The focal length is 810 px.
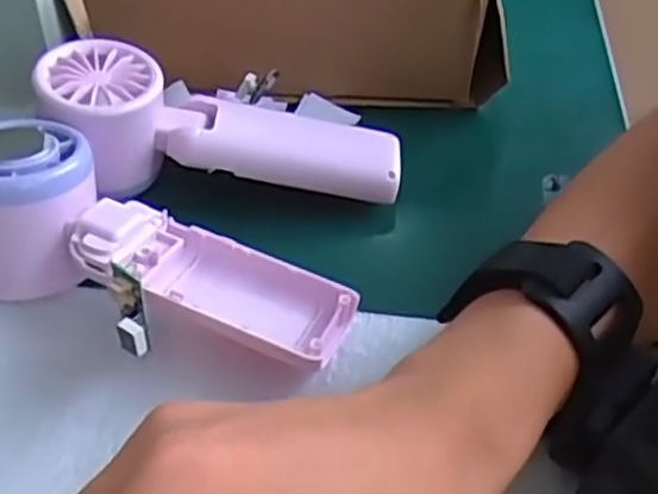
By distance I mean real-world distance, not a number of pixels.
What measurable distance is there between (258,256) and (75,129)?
3.64 inches

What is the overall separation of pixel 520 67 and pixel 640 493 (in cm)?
33.1

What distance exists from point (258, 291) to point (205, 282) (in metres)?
0.022

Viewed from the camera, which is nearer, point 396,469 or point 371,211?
point 396,469

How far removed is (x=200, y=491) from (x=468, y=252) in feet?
0.801

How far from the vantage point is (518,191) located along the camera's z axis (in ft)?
1.343

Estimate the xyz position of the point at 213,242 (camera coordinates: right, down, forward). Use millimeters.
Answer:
(-46, -2, 326)

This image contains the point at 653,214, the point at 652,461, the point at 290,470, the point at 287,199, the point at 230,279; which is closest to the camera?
the point at 290,470

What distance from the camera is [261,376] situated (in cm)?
30.2

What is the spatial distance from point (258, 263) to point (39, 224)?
0.084 metres

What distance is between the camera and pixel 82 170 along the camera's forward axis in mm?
322

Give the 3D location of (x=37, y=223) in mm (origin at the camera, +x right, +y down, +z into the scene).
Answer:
(-110, -9, 310)

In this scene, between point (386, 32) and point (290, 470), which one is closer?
point (290, 470)

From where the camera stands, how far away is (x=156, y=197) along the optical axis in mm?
387

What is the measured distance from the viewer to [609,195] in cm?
30.2

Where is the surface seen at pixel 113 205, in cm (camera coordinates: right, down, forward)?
(-8.5, -1.7, 32.3)

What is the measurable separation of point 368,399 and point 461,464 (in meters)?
0.030

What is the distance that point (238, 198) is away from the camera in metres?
0.379

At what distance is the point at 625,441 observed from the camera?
240 millimetres

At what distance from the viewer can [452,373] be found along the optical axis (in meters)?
0.233

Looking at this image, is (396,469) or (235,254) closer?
(396,469)

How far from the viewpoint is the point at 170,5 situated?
15.36 inches

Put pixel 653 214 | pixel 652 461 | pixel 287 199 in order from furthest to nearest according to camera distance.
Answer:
pixel 287 199, pixel 653 214, pixel 652 461
